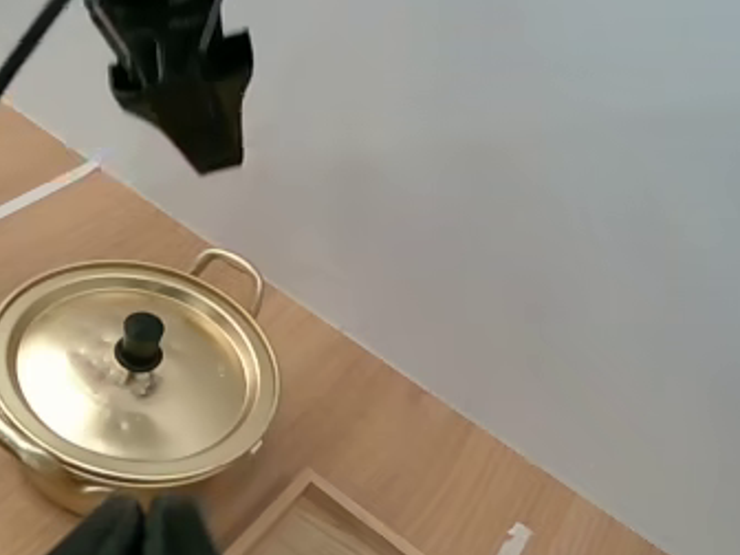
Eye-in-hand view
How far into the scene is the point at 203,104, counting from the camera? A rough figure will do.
33cm

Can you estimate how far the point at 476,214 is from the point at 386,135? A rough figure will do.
8cm

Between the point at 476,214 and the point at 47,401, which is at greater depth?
the point at 476,214

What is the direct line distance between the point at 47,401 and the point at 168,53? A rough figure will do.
22cm

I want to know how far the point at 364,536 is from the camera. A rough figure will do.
51cm

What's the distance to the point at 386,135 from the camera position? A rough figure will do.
57cm

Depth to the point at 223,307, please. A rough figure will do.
54cm

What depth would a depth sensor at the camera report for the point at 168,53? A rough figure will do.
31cm

